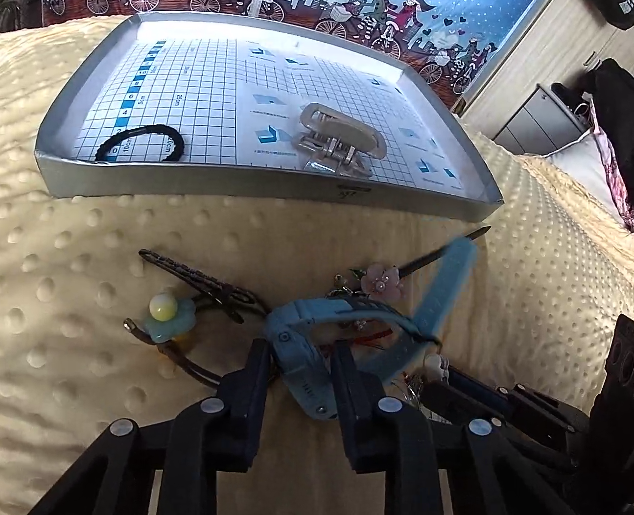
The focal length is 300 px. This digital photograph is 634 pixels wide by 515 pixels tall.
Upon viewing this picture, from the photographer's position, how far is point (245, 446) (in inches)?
2.43

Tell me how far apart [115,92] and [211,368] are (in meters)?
0.22

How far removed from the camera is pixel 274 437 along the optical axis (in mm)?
115

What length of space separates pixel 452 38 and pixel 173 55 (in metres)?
0.88

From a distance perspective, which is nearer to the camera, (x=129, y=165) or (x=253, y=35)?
(x=129, y=165)

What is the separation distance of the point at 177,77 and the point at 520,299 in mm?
365

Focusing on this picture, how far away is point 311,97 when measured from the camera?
0.25 metres

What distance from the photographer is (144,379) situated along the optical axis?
10.1 centimetres

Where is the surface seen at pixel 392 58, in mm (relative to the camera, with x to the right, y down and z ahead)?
(103, -264, 326)

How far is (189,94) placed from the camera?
19.2 cm

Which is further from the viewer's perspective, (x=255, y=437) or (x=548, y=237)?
(x=548, y=237)

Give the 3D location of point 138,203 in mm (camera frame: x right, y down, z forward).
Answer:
(-93, -30, 138)

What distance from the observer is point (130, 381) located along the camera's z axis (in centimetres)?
9.8

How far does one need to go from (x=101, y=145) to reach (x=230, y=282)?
123 mm

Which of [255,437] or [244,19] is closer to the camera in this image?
[255,437]

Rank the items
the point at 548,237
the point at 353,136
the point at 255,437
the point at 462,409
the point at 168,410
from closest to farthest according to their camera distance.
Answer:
the point at 255,437
the point at 168,410
the point at 462,409
the point at 353,136
the point at 548,237

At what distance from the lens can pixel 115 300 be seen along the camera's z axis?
0.11 metres

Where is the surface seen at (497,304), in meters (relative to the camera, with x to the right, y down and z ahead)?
(0.156, 0.038, 0.223)

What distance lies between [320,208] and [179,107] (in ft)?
0.42

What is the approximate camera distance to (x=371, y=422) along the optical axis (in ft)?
0.23

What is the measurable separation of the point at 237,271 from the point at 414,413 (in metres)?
0.10

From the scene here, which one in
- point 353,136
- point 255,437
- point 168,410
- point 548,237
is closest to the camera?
point 255,437

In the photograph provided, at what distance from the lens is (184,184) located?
14.1 cm
